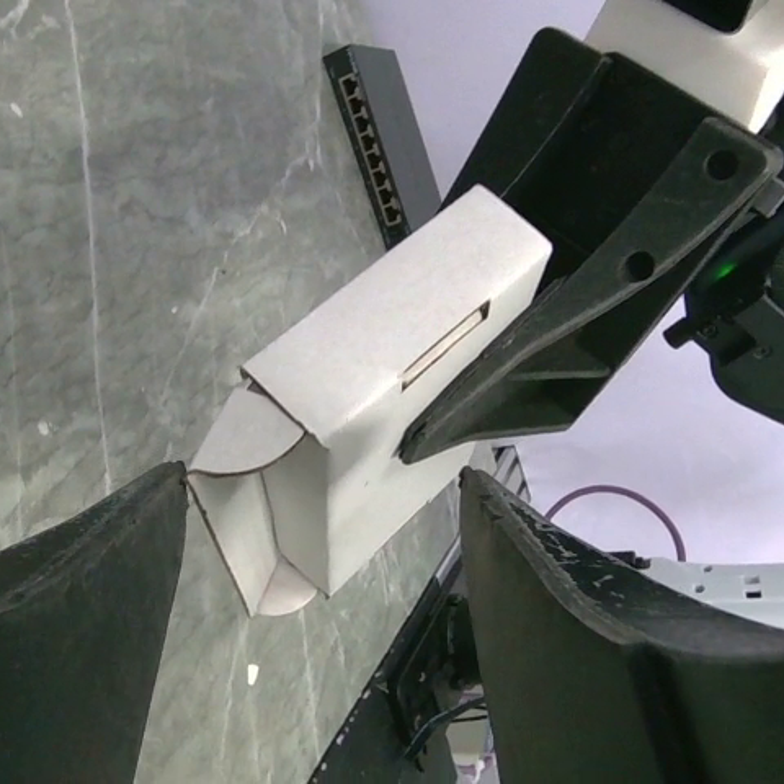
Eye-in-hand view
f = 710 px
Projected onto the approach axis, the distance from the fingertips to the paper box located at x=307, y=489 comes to 1.0 cm.
